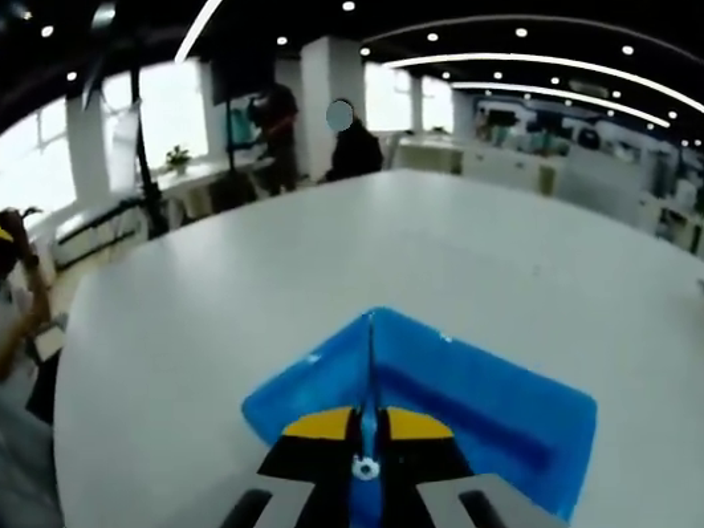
Say how much deeper the point at <352, 88> sits than the point at <245, 423>.
[A] 137 inches
[B] 82 inches
[C] 228 inches

A

From this vantage point, how far off is the point at <495, 66>?
[A] 156 inches
[B] 88 inches

A

The point at <479, 267> is how far from the camera?
[A] 21 inches
[B] 14 inches
[C] 32 inches

B

What depth would a depth sensor at the camera report for the point at <367, 259>?
[A] 10 inches
[B] 6 inches
[C] 16 inches
[D] 24 inches

C

Estimate depth: the point at <533, 264>.
[A] 30 inches
[B] 14 inches
[C] 6 inches

B

How far does the point at <267, 220> lie from the point of view of this shot?
[A] 23 inches
[B] 38 inches

A

Let me check the distance from the point at <495, 66> to the point at <352, 88>.
[A] 76 inches
[B] 119 inches
[C] 188 inches

B

